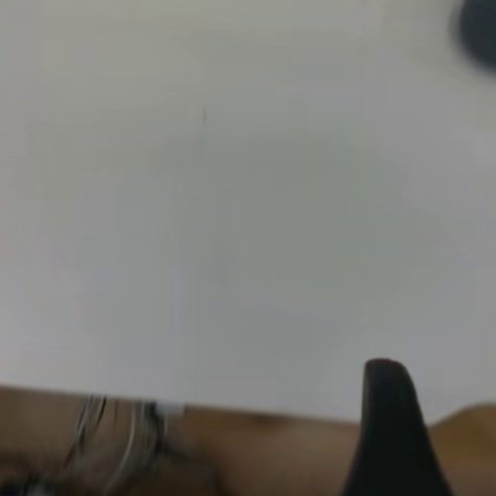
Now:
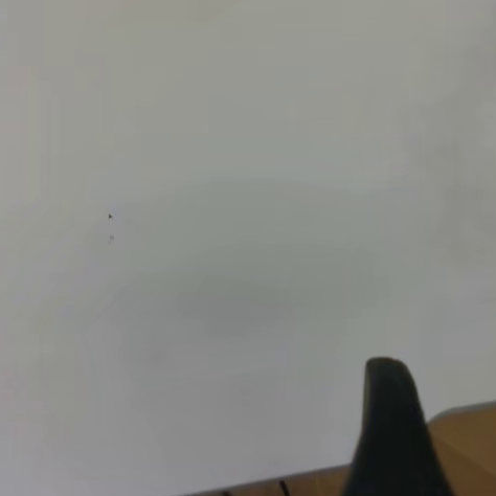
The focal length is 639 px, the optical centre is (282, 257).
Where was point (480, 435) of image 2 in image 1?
hidden
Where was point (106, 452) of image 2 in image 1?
[154, 348]
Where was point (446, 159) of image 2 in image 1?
out of view
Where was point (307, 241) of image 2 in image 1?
[399, 194]
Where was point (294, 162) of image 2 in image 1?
[410, 104]
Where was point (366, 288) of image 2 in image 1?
[446, 261]
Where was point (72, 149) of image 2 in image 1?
[184, 23]
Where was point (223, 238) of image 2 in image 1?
[315, 166]
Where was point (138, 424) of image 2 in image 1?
[190, 330]
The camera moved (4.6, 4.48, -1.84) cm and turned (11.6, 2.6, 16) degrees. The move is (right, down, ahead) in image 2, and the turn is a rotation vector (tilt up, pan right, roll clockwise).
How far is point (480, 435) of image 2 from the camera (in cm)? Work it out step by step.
Same point in image 1: hidden, so can't triangulate
Depth ~ 155.9 cm
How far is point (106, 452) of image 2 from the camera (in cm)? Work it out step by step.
Same point in image 1: (154, 348)
Lens distortion: small
Without the rotation = (154, 348) rotated by (-11.6, -2.6, -16) degrees = (167, 525)
Disparity in y = 525 - 452 = 73 px
Pixels from centre = 525 - 257 = 268 px
Depth = (focal length * move down - pixels from centre * move ahead) / disparity = (639 * 4.48 - 268 * (-1.84)) / 73 = (2862.72 - (-493.12)) / 73 = 3355.84 / 73 = 46.0 cm
